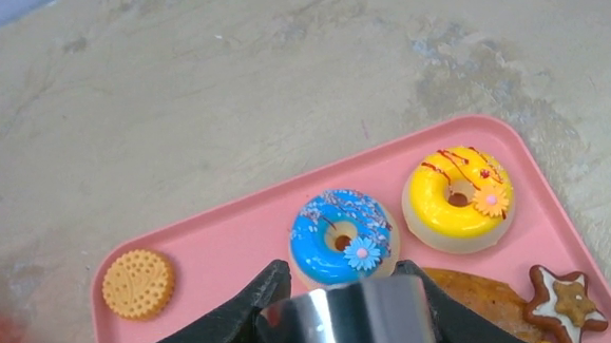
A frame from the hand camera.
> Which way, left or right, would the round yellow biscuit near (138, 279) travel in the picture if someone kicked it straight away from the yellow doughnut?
Left.
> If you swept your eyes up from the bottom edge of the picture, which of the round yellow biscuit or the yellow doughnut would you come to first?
The round yellow biscuit.
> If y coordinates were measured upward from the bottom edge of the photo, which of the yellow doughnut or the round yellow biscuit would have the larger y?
The yellow doughnut.
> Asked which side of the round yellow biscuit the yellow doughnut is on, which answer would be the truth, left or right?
Right.
